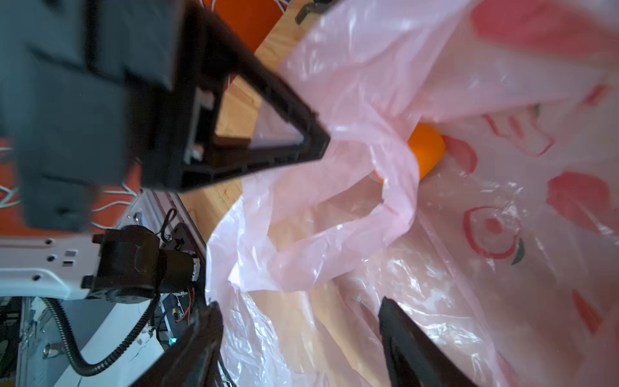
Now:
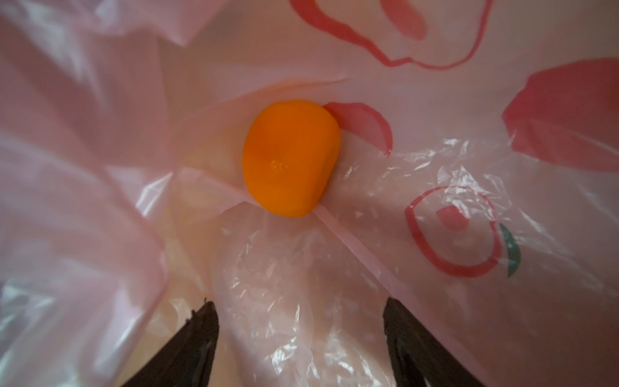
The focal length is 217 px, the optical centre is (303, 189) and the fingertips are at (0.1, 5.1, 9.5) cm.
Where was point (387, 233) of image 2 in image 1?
[445, 220]
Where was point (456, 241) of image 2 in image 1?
[489, 238]
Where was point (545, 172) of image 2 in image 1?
[556, 220]
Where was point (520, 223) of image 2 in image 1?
[531, 241]
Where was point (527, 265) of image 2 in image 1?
[525, 262]
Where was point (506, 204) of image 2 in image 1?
[528, 229]
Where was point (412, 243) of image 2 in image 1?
[461, 230]
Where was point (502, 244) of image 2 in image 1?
[516, 248]
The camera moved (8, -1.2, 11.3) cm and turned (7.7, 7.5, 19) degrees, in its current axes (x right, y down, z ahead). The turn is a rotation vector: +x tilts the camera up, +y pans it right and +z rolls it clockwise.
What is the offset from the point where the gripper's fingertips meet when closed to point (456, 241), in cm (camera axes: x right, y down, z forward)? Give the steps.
In image 1: (489, 238)
Lens distortion: small, but non-square pixels can throw off triangulation
Estimated depth ≈ 13.0 cm
Right of the camera ≈ 9.2 cm
Down from the camera ≈ 2.9 cm
Offset = (right, down, depth) - fingertips = (9.2, 2.9, 13.0) - (0.1, 5.1, 9.5) = (9.1, -2.2, 3.5) cm
Would closing now pinch that exact spot? no
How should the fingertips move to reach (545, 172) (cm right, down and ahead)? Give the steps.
In image 1: (556, 220)
Lens distortion: small
Corrected for the turn = (556, 220) rotated by (-7.7, -7.5, -19) degrees = (500, 174)
Shift in x = 500 - 545 = -45 px
Pixels from centre = 500 - 303 = 197 px
Depth = (focal length × move right - pixels from centre × move ahead) / shift = (217 × 8 - 197 × 11.3) / (-45) = (1736 - 2226.1) / (-45) = -490.1 / (-45) = 10.9 cm
Right of the camera = (x - centre x) × depth / focal length = (545 - 303) × 10.9 / 217 = 12.2 cm
Down from the camera = (y - centre y) × depth / focal length = (172 - 189) × 10.9 / 217 = -0.9 cm
Offset = (right, down, depth) - fingertips = (12.2, -0.9, 10.9) - (0.1, 5.1, 9.5) = (12.1, -6.0, 1.4) cm
Would closing now pinch that exact spot? no
